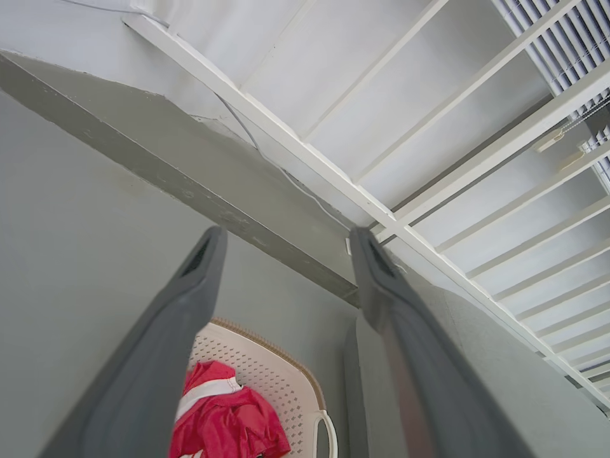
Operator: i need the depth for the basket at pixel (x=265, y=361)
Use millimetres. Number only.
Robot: 507
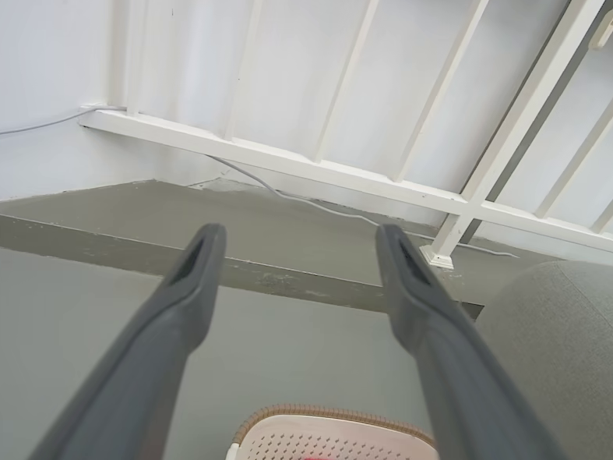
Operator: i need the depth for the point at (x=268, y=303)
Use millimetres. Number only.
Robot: 762
